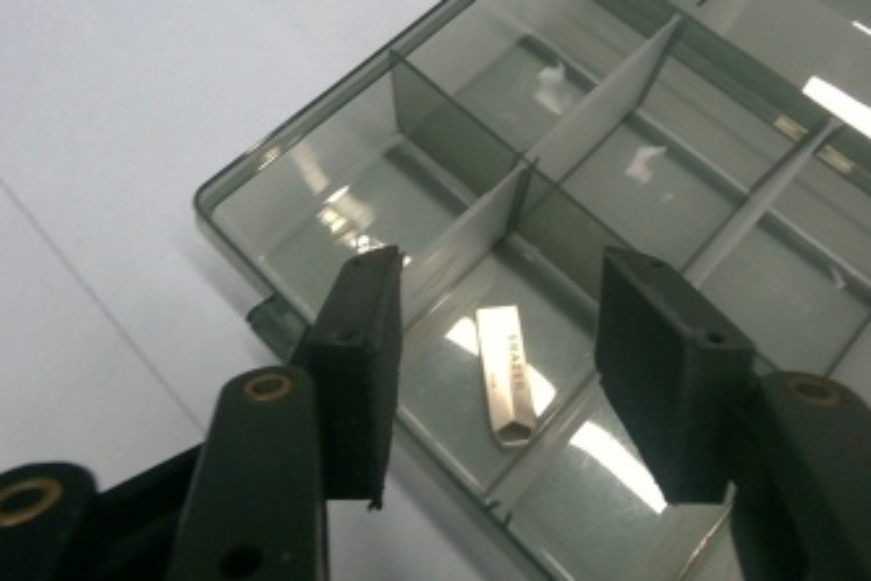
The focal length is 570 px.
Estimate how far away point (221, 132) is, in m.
0.19
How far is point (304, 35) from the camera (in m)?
0.20
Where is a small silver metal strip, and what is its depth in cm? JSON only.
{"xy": [506, 378], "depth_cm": 15.4}
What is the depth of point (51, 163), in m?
0.18
